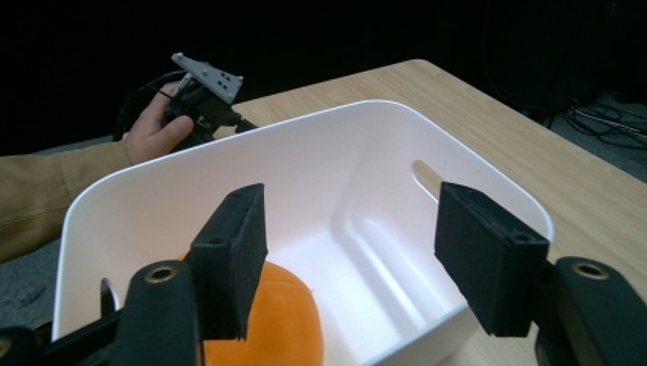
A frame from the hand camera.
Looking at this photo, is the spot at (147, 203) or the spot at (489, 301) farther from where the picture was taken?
The spot at (147, 203) is the farther one.
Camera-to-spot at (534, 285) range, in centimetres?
It's 7 cm away.
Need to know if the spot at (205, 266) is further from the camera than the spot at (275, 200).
nope
